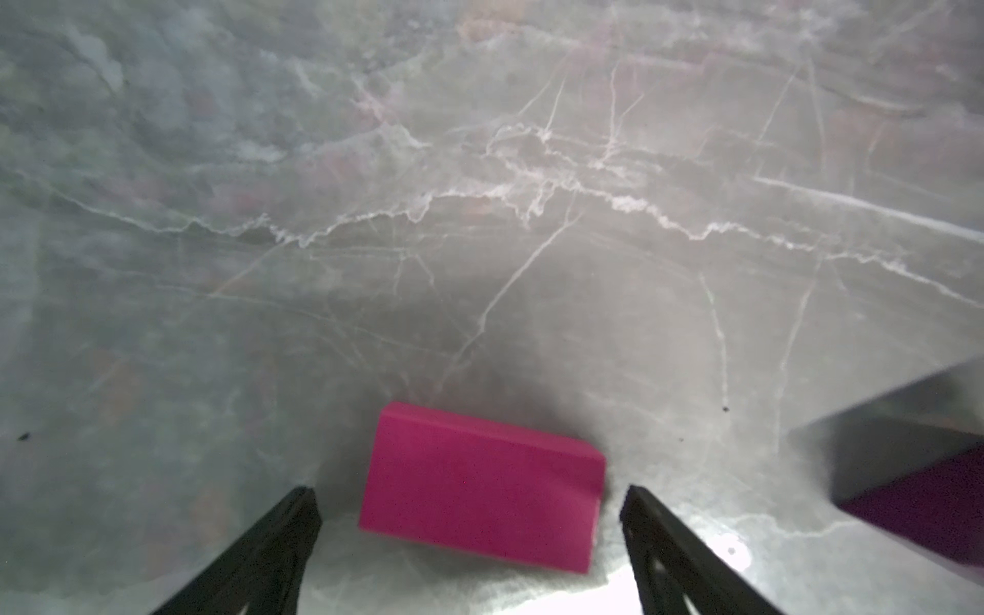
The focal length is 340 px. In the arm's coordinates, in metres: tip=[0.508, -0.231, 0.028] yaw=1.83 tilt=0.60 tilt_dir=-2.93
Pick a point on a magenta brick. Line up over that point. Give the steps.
Magenta brick: at (482, 493)
Where the gripper would land: (478, 503)
Error right in the picture ≈ 0.001 m
Error up in the picture ≈ 0.005 m
Picture right, in the arm's axes = (cos(yaw), sin(yaw)) = (cos(1.83), sin(1.83)) = (-0.256, 0.967)
Picture up, in the arm's axes = (-sin(yaw), cos(yaw)) = (-0.967, -0.256)
Move = error right × picture right + error up × picture up = 0.001 × (-0.256, 0.967) + 0.005 × (-0.967, -0.256) = (-0.005, 0.000) m
Goal = tip + move = (0.508, -0.231) + (-0.005, 0.000) = (0.503, -0.231) m
Distance to move = √((-0.005)² + 0.000²) = 0.005 m
Lined up to begin with (within 0.02 m)? 0.005 < 0.02, so yes
